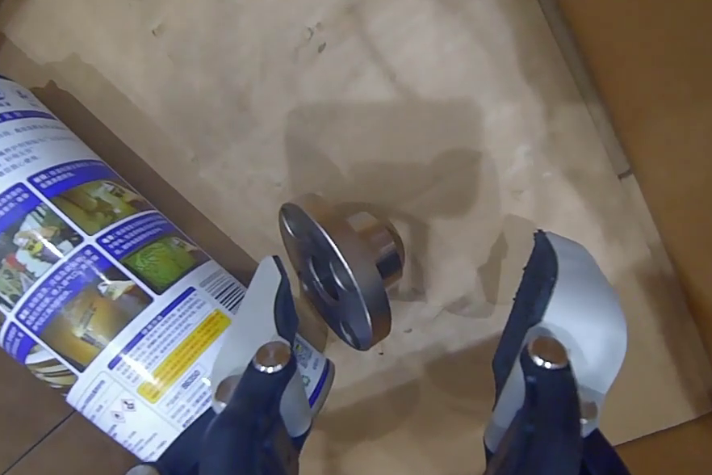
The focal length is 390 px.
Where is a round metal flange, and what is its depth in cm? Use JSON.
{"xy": [346, 258], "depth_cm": 10.4}
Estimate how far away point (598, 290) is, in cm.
8.6
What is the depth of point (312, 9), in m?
0.120
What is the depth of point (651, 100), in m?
0.091
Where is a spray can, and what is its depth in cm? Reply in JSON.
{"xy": [6, 211], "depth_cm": 9.9}
